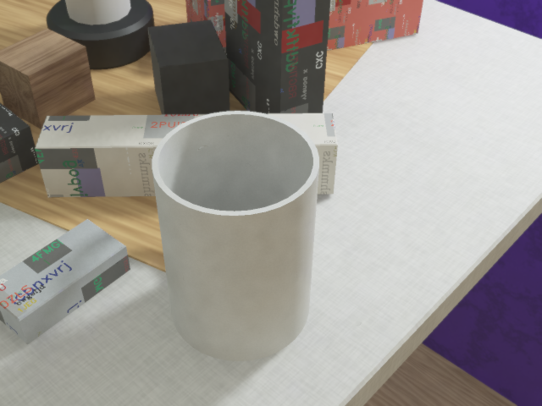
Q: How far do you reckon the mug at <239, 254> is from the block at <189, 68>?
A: 22.3 cm
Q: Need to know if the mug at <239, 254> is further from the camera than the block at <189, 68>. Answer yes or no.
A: no
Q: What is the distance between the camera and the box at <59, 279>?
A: 41.1 cm
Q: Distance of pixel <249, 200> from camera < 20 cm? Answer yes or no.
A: no
